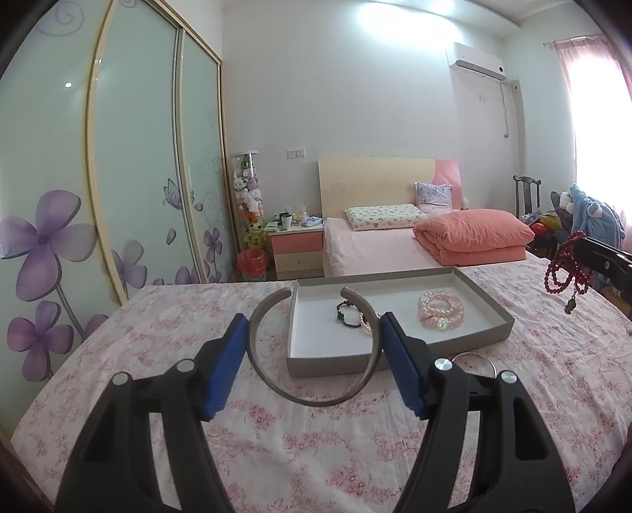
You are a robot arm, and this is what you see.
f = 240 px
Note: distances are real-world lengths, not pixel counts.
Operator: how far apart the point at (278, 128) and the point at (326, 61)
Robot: Close to 873mm.
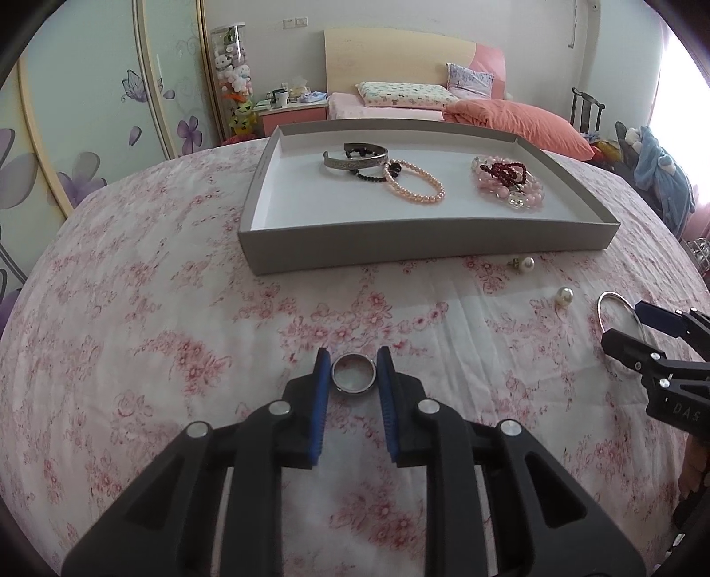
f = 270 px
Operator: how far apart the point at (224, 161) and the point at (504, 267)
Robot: Close to 326mm.
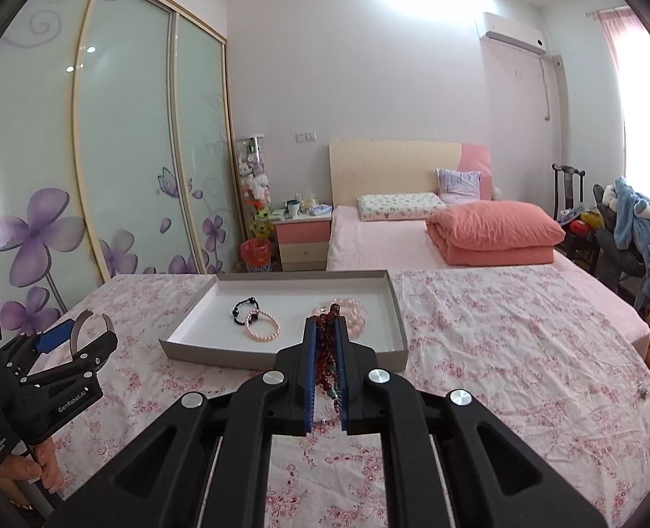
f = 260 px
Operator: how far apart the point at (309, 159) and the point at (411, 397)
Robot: Close to 2324mm.
